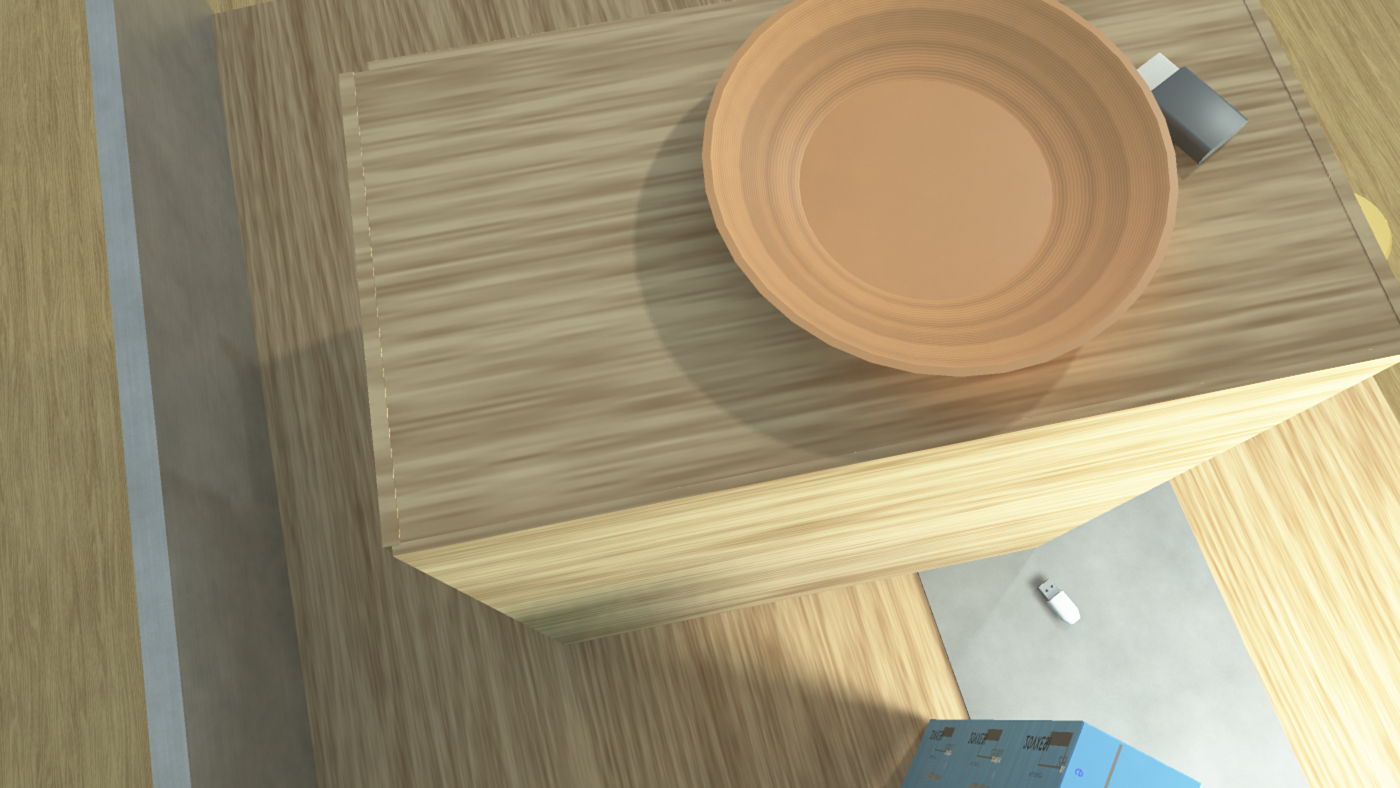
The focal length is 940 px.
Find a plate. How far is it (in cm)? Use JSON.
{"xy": [940, 178], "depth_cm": 35.7}
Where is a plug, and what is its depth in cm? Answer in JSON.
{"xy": [1059, 602], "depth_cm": 70.5}
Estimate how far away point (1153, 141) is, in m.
0.34
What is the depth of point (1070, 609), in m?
0.70
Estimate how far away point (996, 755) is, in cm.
50.0
